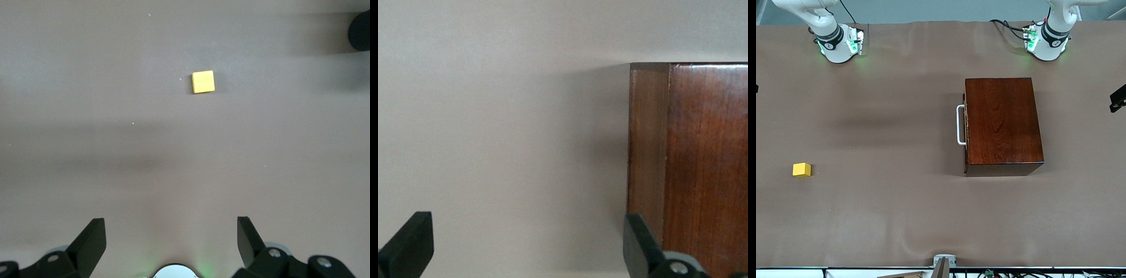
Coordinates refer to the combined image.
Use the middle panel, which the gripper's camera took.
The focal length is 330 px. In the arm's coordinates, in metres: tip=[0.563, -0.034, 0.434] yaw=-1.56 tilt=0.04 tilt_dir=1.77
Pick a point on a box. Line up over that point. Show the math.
Box: at (722, 171)
Where the gripper would land: (551, 118)
Offset right in the image ≈ 0.211 m
Offset up in the image ≈ -0.040 m
Image right, in the arm's axes = (cos(yaw), sin(yaw)) = (cos(-1.56), sin(-1.56)) = (0.011, -1.000)
Image up, in the arm's axes = (-sin(yaw), cos(yaw)) = (1.000, 0.011)
Move = offset right × image right + offset up × image up = 0.211 × (0.011, -1.000) + (-0.040) × (1.000, 0.011) = (-0.038, -0.211) m
Target = tip + move = (0.563, -0.034) + (-0.038, -0.211) = (0.525, -0.245) m
Distance to move = √((-0.038)² + (-0.211)²) = 0.214 m
Lined up before moving (within 0.02 m)? 0.214 ≥ 0.02, so no
